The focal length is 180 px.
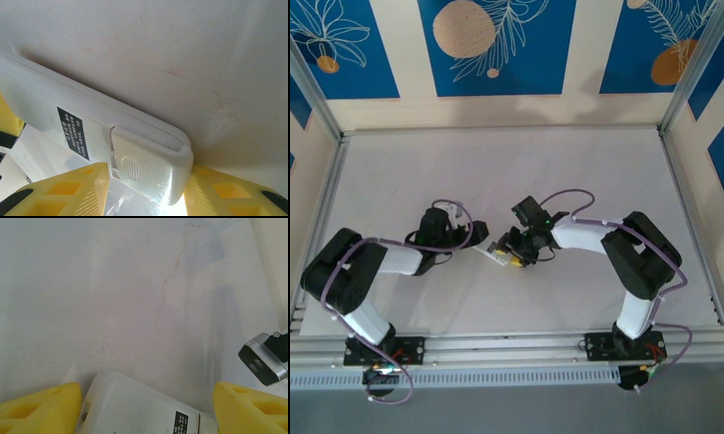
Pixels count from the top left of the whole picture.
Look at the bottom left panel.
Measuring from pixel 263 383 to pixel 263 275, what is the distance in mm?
534

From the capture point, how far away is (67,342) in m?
0.106

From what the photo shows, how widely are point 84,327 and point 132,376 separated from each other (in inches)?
2.00

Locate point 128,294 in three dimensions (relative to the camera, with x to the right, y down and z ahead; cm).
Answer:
(-1.4, -2.6, 14.8)

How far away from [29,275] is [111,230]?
8.3cm

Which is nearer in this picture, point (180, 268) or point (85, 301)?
point (85, 301)

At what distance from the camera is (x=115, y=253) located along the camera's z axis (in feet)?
0.487

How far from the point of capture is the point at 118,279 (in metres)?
0.144

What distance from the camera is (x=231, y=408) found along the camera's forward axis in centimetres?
7.5

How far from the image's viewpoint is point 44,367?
0.311ft

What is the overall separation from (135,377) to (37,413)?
0.079 m

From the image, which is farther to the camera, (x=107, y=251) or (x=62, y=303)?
(x=107, y=251)

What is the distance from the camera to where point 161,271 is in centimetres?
18.8

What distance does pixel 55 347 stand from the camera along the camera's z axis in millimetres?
101

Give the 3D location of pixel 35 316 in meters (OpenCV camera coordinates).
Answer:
(-0.060, -0.005, 0.097)

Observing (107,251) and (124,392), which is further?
(107,251)

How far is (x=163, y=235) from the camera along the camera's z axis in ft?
0.677

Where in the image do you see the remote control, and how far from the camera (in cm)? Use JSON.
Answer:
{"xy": [139, 409], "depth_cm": 10.7}
